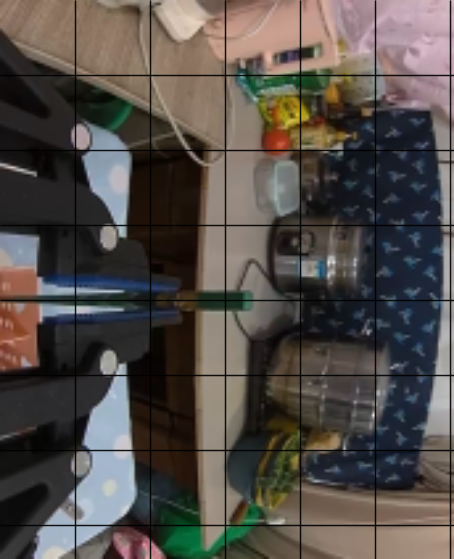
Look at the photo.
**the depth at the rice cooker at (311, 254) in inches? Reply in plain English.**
33.6 inches.

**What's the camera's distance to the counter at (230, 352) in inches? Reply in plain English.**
About 30.5 inches from the camera.

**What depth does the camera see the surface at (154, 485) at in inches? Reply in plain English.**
Approximately 38.4 inches.

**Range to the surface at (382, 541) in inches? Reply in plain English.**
I'd estimate 31.9 inches.

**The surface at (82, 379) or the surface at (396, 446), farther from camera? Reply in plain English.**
the surface at (396, 446)

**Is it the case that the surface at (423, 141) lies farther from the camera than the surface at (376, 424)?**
Yes.

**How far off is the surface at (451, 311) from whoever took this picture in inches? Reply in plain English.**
Estimated at 38.9 inches.

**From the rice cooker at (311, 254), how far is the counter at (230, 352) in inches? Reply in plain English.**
13.2 inches

